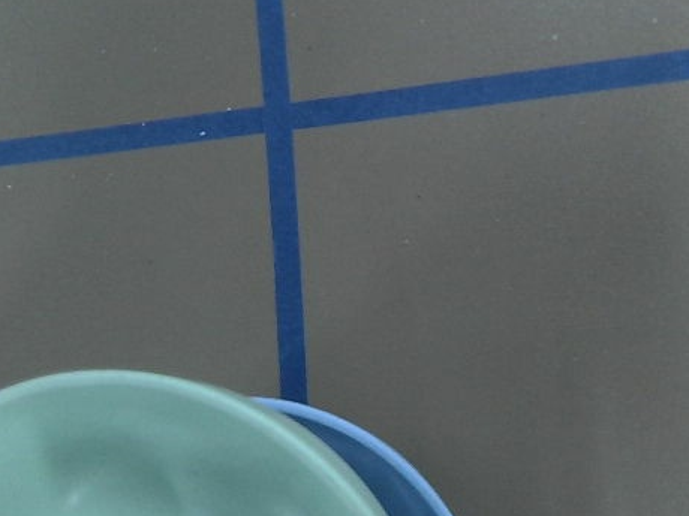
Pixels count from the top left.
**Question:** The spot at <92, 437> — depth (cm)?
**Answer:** ~19 centimeters

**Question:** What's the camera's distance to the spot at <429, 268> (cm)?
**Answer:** ~24 centimeters

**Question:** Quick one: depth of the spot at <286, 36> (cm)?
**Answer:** ~26 centimeters

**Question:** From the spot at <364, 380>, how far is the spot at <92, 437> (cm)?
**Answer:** ~9 centimeters

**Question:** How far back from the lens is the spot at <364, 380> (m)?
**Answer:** ~0.24 meters

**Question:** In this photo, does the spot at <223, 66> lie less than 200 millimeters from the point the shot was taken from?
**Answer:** Nope

